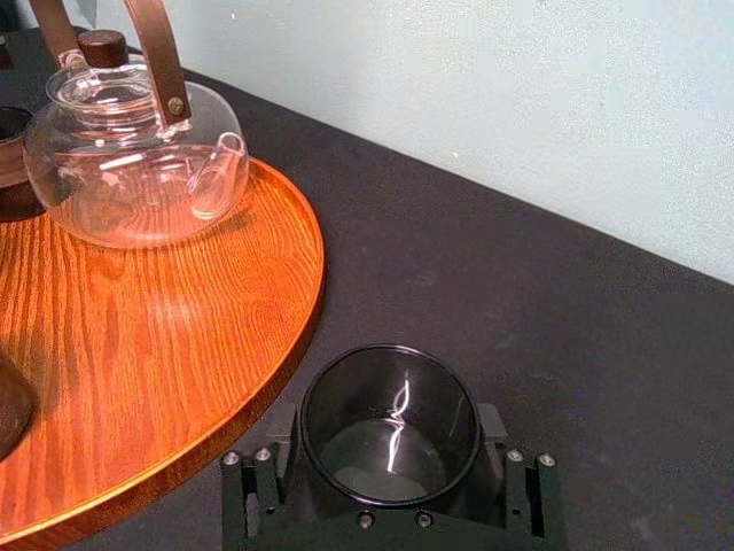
depth from camera for pixel column 660, row 109
28.7 centimeters
Find how much deeper pixel column 437, row 194 is than pixel column 377, row 388 in this image.
18.0 centimeters
What's the spatial distance between pixel column 437, row 194 and pixel column 67, row 372?
28.7 centimeters
